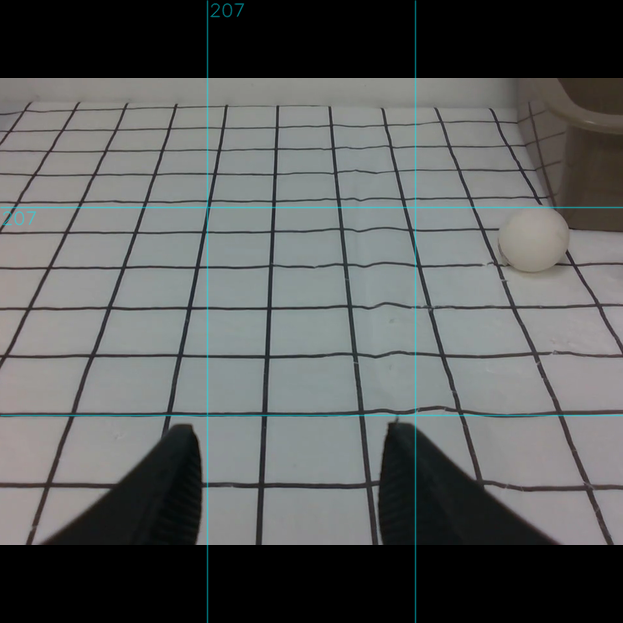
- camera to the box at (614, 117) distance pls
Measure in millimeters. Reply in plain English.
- Maybe 337 mm.
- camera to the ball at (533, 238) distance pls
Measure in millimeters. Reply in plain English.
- The camera is 360 mm from the ball at (533, 238).
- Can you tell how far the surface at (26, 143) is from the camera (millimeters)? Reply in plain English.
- The surface at (26, 143) sits about 500 mm away.
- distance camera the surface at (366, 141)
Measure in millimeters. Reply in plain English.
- Approximately 515 mm.
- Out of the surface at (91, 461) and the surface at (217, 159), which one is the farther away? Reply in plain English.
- I think the surface at (217, 159).
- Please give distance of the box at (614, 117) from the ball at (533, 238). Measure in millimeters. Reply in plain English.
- roughly 76 mm
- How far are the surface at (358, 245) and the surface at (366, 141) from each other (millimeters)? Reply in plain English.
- Looks like 154 mm.
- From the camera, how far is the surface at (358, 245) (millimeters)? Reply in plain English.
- Somewhere near 400 mm.
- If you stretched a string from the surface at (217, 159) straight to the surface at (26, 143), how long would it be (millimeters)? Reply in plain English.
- Around 169 mm, point to point.
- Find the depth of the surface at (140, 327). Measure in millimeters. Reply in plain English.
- Roughly 335 mm.
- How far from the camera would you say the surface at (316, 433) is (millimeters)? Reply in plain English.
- I'd say 283 mm.
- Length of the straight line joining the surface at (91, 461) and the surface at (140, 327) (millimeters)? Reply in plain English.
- Around 91 mm, point to point.
